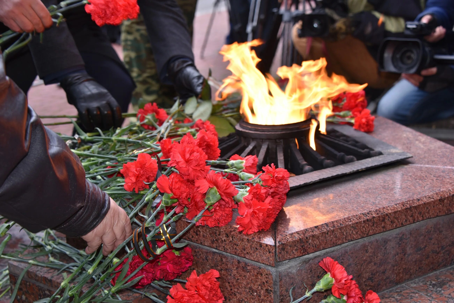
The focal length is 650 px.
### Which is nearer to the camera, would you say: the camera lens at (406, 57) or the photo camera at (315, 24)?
The camera lens

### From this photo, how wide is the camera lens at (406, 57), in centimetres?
Approx. 8.5 cm

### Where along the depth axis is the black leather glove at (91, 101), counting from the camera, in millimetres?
Approx. 1495 mm

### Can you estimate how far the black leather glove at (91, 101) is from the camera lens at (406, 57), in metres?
Approx. 0.917 m

